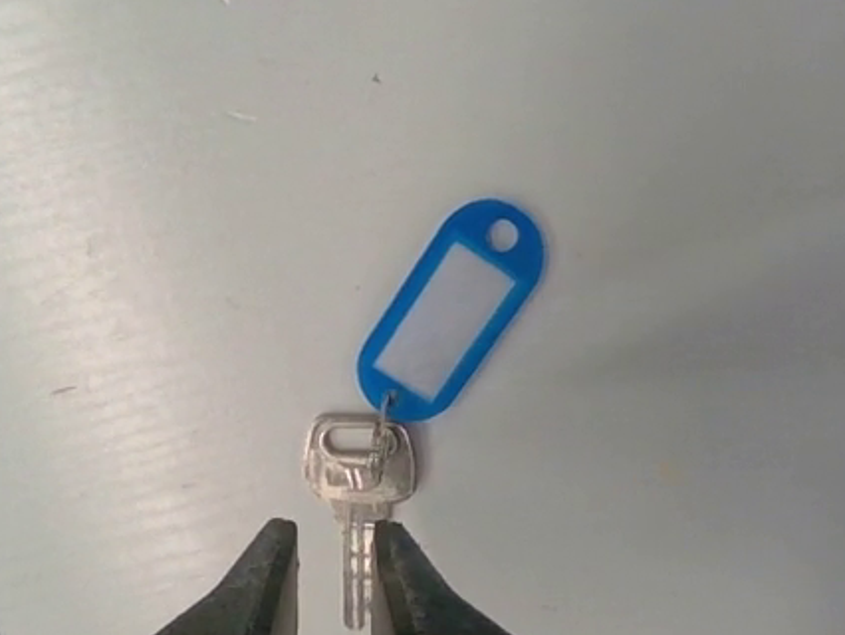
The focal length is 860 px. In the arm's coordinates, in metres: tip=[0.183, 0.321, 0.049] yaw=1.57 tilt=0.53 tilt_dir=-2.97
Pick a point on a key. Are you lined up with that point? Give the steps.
Key: at (362, 477)
Going straight down, the gripper lands at: (348, 455)
Offset right in the picture ≈ 0.003 m
Offset up in the picture ≈ -0.004 m
Picture right, in the arm's axes = (cos(yaw), sin(yaw)) = (cos(1.57), sin(1.57)) = (0.001, 1.000)
Picture up, in the arm's axes = (-sin(yaw), cos(yaw)) = (-1.000, 0.001)
Move = offset right * picture right + offset up * picture up = 0.003 * (0.001, 1.000) + (-0.004) * (-1.000, 0.001) = (0.004, 0.003) m
New position = tip + move = (0.183, 0.321) + (0.004, 0.003) = (0.187, 0.324) m
Distance to move = sqrt(0.004^2 + 0.003^2) = 0.005 m
Lined up (within 0.02 m)? 0.005 < 0.02, so yes
